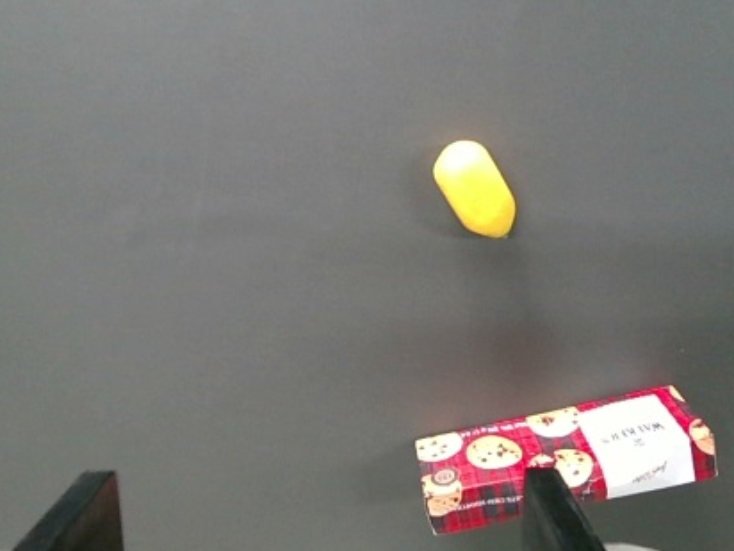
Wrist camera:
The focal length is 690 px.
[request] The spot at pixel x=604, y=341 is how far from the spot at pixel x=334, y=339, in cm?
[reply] 23.8 cm
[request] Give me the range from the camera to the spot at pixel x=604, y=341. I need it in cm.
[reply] 60.8 cm
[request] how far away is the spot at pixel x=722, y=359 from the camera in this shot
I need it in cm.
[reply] 61.2 cm
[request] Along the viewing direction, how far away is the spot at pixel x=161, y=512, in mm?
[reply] 654 mm
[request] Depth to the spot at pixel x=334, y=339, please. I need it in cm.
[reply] 61.3 cm
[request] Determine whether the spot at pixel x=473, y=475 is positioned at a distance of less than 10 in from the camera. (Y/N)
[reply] N
